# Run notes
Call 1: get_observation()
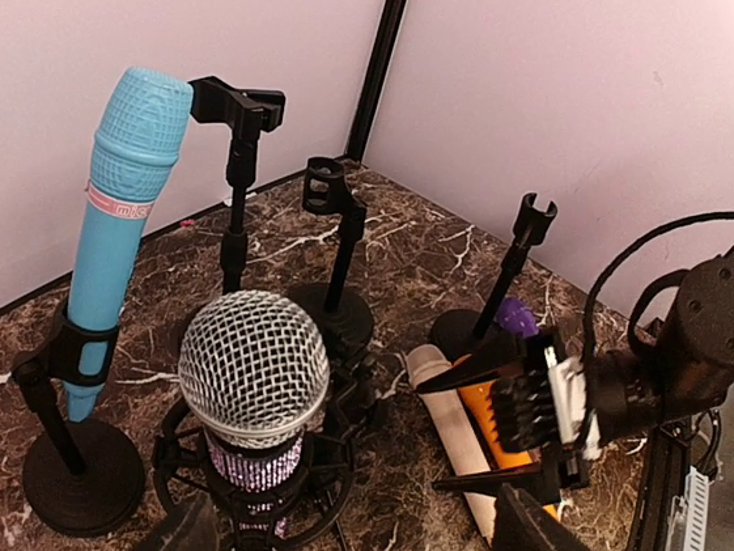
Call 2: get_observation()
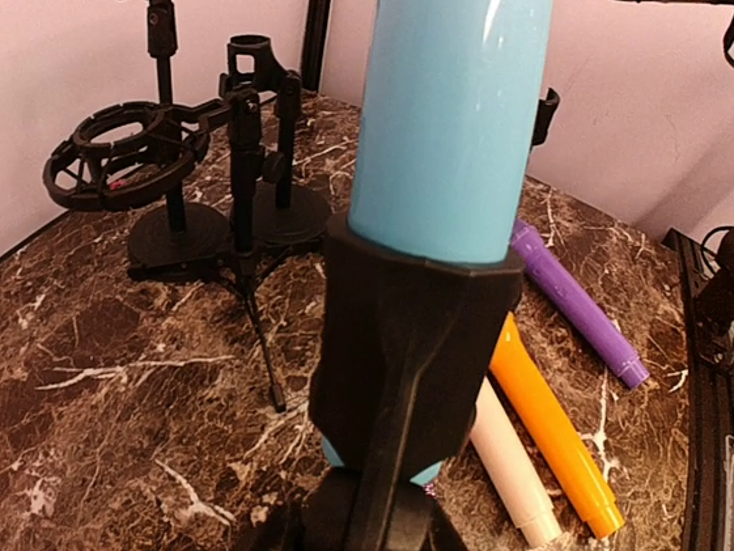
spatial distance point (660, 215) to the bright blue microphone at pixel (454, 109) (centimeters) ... 78.4
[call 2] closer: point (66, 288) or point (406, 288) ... point (406, 288)
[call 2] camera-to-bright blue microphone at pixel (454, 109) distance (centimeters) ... 6.0
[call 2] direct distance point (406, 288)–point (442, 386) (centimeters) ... 1.8
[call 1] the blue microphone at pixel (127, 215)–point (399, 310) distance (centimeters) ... 42.7
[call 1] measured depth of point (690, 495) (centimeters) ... 43.8
